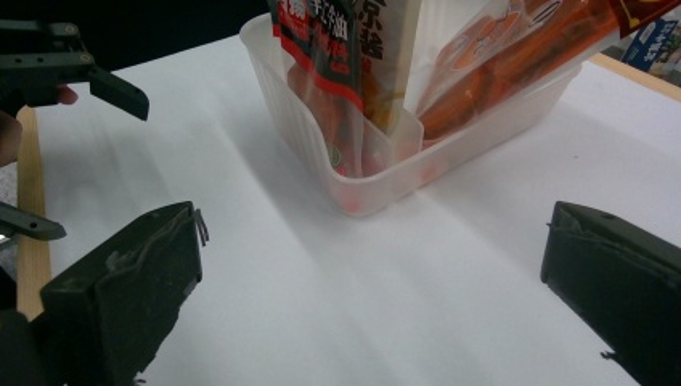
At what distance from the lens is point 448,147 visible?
22.6cm

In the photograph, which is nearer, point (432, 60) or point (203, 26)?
point (432, 60)

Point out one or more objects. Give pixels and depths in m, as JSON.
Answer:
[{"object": "bin", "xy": [365, 179], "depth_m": 0.204}]

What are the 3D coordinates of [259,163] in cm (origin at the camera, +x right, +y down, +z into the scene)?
(-6.6, -2.4, 28.5)

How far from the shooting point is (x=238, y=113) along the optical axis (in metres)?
0.327

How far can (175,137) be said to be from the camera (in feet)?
1.018

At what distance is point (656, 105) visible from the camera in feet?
1.005

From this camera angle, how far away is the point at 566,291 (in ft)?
0.259

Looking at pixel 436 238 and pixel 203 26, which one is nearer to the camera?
pixel 436 238

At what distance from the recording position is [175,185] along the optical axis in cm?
27.5

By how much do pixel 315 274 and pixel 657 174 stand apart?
26.3 centimetres

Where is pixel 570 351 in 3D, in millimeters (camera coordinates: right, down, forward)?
(124, 85, 186)

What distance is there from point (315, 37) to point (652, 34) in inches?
60.15

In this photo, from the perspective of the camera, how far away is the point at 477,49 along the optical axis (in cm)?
25.6

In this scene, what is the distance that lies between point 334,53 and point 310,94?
1.63 inches

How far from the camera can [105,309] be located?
5.4 centimetres

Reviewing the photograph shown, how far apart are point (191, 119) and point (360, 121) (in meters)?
0.202

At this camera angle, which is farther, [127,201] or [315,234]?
[127,201]
